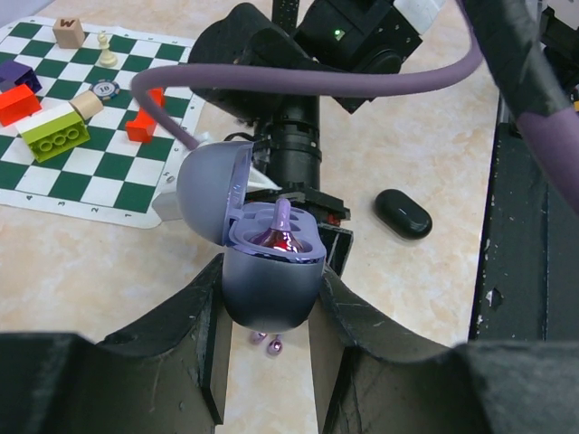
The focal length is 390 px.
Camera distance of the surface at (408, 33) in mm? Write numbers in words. two hundred ninety-five millimetres
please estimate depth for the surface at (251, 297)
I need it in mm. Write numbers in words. ninety-six millimetres
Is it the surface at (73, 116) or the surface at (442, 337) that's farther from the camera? the surface at (73, 116)
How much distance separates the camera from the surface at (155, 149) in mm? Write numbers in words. four hundred fifty-nine millimetres
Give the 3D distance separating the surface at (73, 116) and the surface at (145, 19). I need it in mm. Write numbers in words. two hundred sixty-one millimetres
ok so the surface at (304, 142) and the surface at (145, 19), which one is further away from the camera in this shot the surface at (145, 19)
